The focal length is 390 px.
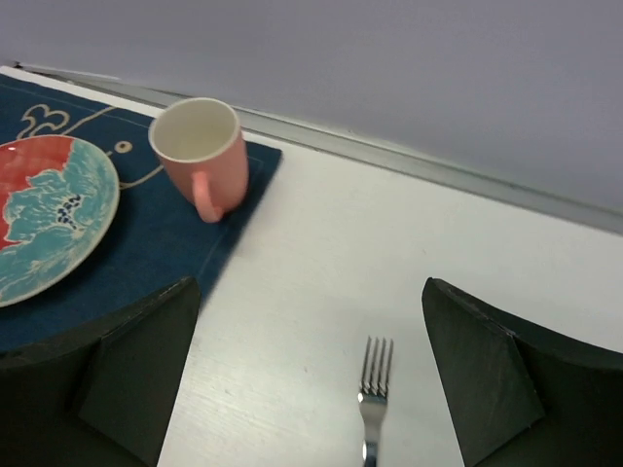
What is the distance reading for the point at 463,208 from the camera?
41.7 centimetres

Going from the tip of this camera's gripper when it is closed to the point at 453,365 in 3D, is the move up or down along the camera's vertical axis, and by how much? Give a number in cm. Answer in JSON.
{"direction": "down", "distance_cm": 1.9}

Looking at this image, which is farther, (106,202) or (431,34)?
(106,202)

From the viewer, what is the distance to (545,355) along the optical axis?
71 millimetres

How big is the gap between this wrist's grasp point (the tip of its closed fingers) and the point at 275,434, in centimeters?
21.5

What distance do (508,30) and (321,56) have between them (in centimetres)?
17.5

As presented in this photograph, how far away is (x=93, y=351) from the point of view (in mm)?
80

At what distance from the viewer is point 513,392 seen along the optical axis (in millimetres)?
80

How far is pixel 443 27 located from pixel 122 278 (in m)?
0.379

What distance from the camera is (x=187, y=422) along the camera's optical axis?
0.313 meters

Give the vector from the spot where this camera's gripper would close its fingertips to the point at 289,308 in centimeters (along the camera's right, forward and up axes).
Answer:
(-1.7, 21.3, -5.2)

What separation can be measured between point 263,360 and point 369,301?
112mm

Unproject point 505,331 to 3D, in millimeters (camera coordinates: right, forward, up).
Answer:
(46, 88, -23)

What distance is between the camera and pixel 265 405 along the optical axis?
31.9cm

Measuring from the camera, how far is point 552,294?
36.4 centimetres

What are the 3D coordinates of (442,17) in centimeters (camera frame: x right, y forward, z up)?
(11.4, 32.1, 18.2)

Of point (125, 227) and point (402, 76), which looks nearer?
point (402, 76)

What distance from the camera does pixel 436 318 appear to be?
13.0 centimetres

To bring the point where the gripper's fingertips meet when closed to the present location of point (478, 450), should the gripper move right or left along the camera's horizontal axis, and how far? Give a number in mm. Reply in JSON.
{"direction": "right", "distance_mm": 44}

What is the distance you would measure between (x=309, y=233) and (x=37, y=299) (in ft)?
0.901

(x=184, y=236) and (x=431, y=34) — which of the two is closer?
(x=431, y=34)

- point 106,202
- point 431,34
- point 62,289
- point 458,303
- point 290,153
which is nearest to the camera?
point 458,303

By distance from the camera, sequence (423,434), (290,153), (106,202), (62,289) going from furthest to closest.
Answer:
(290,153), (106,202), (62,289), (423,434)

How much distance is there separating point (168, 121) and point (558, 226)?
0.412 meters

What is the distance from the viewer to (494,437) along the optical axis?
0.089 m

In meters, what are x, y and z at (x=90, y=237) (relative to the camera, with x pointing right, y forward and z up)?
(-0.219, 0.383, -0.006)

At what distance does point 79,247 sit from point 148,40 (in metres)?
0.270
